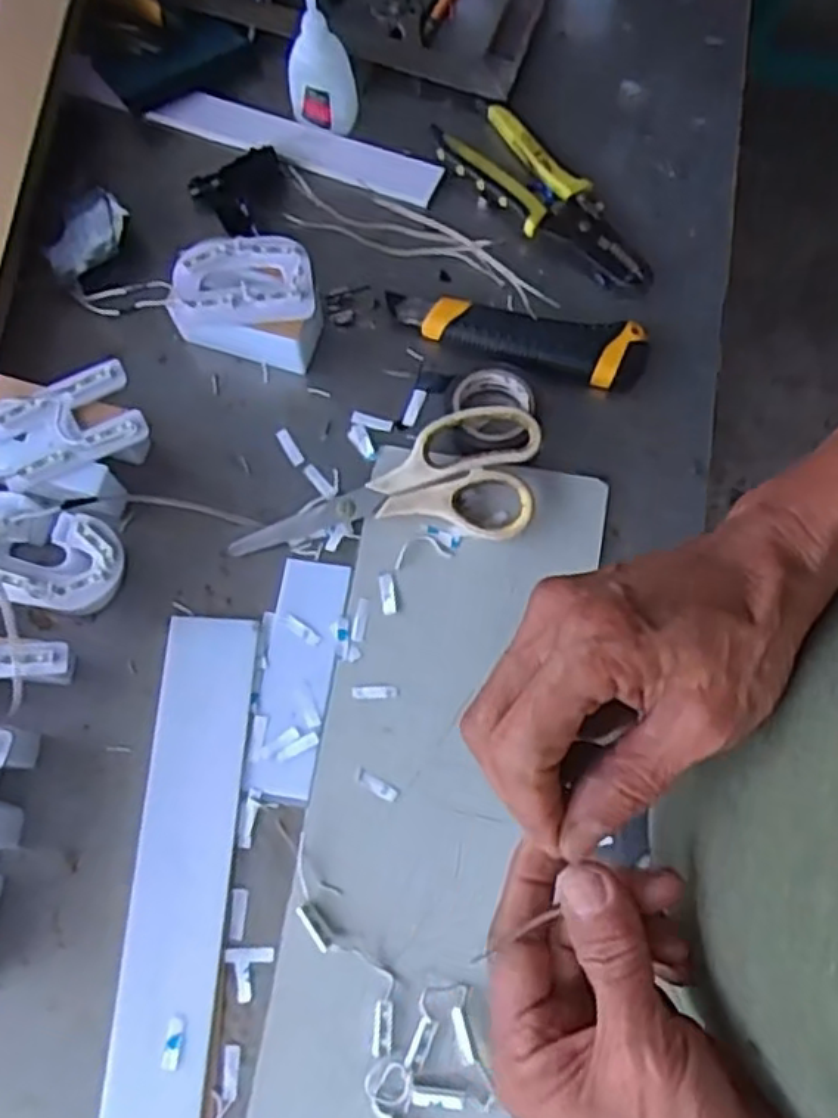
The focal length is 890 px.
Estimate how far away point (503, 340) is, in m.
0.544
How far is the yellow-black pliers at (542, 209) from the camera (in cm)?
57.8
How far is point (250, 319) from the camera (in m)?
0.522
